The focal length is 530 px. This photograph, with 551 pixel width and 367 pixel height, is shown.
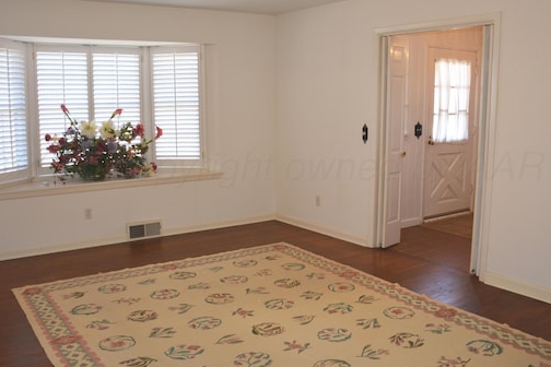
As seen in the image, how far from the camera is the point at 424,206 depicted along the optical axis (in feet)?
22.0

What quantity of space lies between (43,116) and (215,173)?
200 cm

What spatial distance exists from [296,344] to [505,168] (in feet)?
7.28

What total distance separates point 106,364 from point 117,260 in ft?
6.81

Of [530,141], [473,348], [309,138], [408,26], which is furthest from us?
[309,138]

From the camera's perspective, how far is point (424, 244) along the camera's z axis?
224 inches

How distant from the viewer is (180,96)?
619 cm

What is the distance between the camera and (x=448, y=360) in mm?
3168

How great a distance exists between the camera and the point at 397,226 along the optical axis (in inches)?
224

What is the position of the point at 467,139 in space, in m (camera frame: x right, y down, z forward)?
(2.57, -0.60, 7.15)

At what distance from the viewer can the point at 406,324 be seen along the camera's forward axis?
3.66m

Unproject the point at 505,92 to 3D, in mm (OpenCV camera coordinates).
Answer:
(1805, -718, 4180)

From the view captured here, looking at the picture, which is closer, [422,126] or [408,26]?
[408,26]

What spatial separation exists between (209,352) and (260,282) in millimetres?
1267

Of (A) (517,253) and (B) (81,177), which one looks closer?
(A) (517,253)

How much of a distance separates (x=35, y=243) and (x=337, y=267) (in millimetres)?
2972

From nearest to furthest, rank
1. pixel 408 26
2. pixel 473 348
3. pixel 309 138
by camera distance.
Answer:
1. pixel 473 348
2. pixel 408 26
3. pixel 309 138

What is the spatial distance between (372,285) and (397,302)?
367 mm

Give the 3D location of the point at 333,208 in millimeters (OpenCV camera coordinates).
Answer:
(654, 274, 5970)

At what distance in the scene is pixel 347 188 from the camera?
18.9ft

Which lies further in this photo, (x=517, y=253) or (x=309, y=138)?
(x=309, y=138)

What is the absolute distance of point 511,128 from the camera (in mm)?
4181

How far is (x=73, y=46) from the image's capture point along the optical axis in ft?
18.7
